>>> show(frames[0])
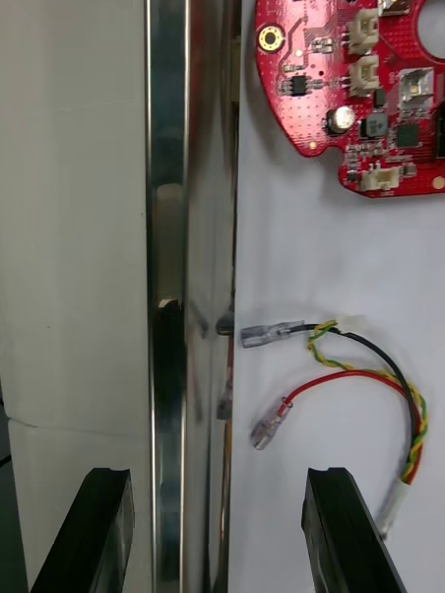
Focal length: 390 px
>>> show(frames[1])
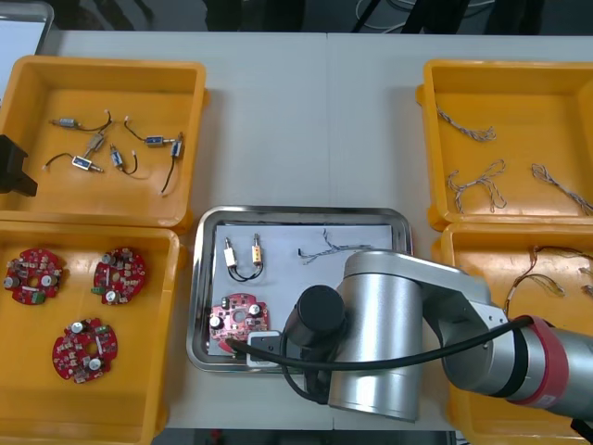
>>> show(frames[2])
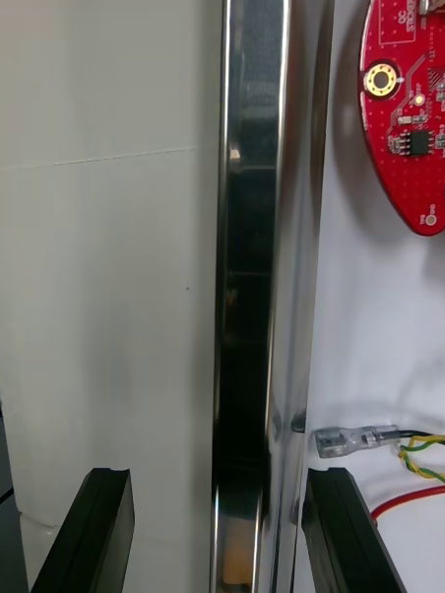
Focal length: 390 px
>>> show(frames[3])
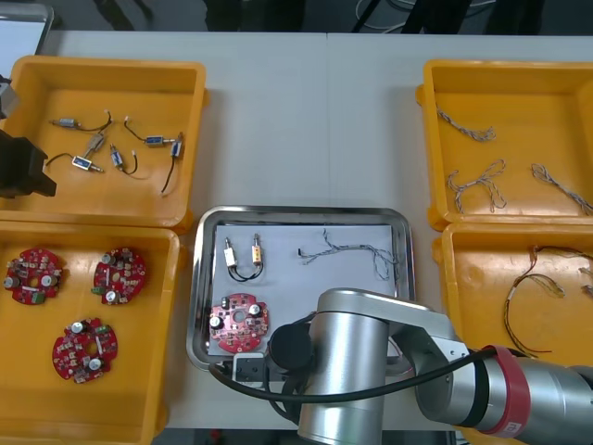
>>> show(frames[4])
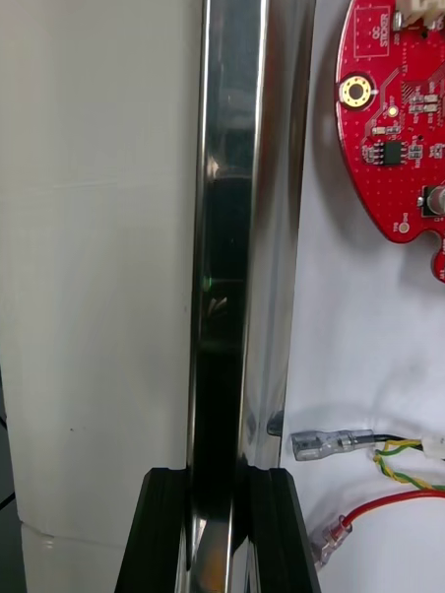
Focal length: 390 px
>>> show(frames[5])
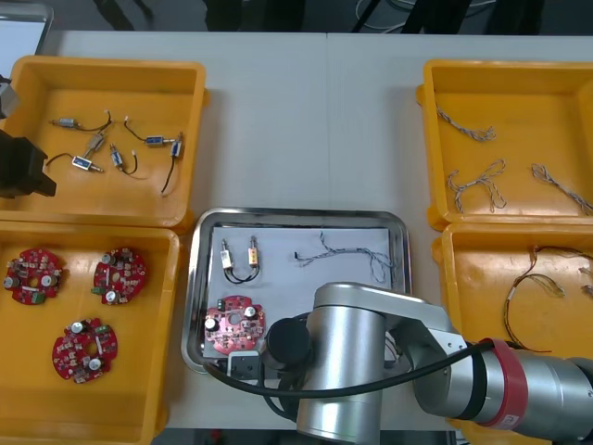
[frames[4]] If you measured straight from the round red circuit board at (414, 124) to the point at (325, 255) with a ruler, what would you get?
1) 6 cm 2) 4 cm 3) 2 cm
2
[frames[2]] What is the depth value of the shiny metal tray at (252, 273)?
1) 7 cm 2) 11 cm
1
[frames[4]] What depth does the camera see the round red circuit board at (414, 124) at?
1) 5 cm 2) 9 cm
2
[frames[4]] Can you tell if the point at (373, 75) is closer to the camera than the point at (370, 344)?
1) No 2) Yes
2
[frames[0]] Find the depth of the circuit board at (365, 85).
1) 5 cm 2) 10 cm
2
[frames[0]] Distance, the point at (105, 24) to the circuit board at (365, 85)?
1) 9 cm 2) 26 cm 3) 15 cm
1
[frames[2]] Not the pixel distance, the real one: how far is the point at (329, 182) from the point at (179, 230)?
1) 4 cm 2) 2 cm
1
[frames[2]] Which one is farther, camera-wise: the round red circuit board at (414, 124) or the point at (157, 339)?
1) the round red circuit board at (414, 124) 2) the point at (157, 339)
2
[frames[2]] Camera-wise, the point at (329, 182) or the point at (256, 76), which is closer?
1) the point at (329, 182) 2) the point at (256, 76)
2
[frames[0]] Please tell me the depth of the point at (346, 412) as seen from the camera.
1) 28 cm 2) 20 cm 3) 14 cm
3
